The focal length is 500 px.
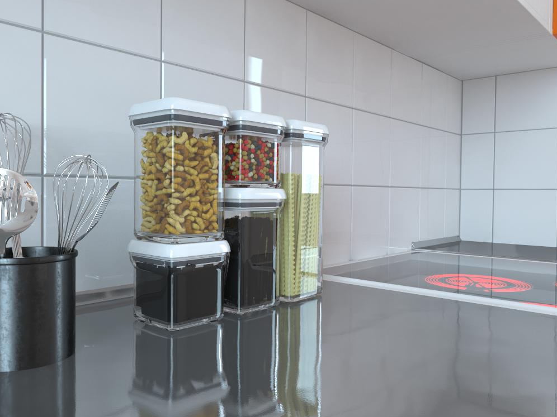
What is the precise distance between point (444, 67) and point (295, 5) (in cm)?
70

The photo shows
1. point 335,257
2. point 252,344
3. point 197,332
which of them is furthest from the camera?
point 335,257

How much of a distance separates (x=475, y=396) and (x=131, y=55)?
63 cm

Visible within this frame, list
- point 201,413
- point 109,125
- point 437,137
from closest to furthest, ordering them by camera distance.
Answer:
point 201,413 < point 109,125 < point 437,137

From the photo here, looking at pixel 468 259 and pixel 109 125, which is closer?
pixel 109 125

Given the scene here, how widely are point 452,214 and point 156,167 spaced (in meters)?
1.33

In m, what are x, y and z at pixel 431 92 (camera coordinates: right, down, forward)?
(0.47, -0.36, 1.53)

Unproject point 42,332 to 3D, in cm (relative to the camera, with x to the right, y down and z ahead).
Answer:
(-21, 11, 43)

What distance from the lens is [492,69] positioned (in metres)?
1.56

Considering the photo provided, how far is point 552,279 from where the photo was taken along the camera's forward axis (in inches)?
37.2

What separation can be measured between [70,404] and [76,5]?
21.1 inches

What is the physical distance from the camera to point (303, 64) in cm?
105

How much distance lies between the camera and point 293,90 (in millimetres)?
1026

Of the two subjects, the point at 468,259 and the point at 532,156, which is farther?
the point at 532,156

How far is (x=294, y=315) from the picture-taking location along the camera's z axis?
64 cm

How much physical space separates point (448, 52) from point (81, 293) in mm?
1153

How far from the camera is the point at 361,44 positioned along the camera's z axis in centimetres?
122

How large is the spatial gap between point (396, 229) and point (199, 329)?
0.92 m

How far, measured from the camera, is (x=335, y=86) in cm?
114

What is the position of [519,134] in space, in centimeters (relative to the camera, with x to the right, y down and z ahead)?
(77, -24, 160)

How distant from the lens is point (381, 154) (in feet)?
4.30

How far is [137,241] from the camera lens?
58 cm
